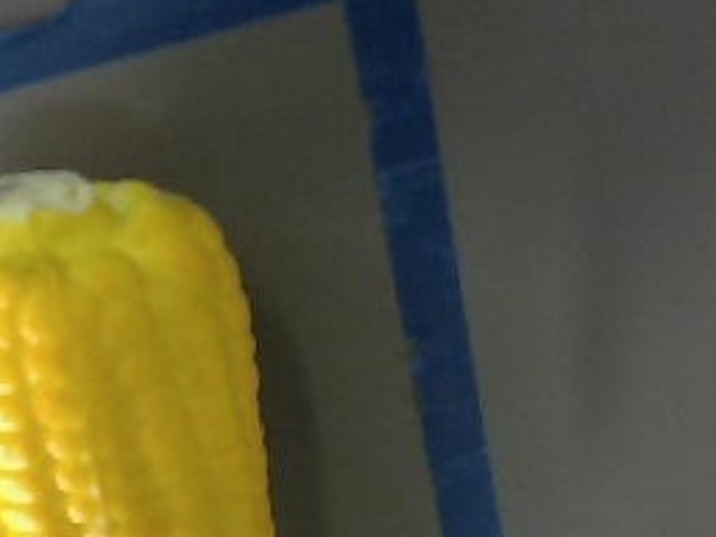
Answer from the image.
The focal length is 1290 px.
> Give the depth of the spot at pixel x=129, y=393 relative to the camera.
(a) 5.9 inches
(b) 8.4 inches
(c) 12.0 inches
a
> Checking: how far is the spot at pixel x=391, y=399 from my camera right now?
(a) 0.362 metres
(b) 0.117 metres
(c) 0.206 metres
c
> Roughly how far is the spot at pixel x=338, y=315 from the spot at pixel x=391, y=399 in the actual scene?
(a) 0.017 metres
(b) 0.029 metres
a
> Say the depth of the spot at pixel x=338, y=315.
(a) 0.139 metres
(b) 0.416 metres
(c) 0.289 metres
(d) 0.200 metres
d
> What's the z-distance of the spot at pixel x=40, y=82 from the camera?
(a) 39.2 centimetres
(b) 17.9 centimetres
b
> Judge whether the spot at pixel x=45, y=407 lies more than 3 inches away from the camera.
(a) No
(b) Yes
b
